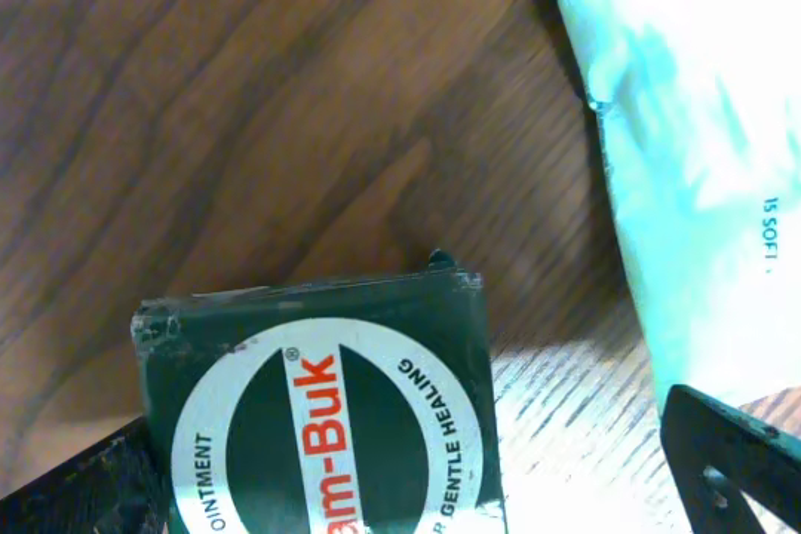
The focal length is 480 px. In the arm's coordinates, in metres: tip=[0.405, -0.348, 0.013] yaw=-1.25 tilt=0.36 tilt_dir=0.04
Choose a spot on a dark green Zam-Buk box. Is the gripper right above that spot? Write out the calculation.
Dark green Zam-Buk box: at (319, 380)
Spot straight below the gripper: (401, 441)
Error right in the image ~ -0.015 m
Error up in the image ~ 0.015 m
Image right, in the arm's axes = (cos(yaw), sin(yaw)) = (cos(-1.25), sin(-1.25)) = (0.315, -0.949)
Image up, in the arm's axes = (-sin(yaw), cos(yaw)) = (0.949, 0.315)
Move = error right * image right + error up * image up = -0.015 * (0.315, -0.949) + 0.015 * (0.949, 0.315) = (0.010, 0.019) m
New position = tip + move = (0.405, -0.348) + (0.010, 0.019) = (0.415, -0.329) m
Length of the move = sqrt(0.010**2 + 0.019**2) = 0.021 m
Lined up (within 0.02 m)? 0.021 >= 0.02, so no
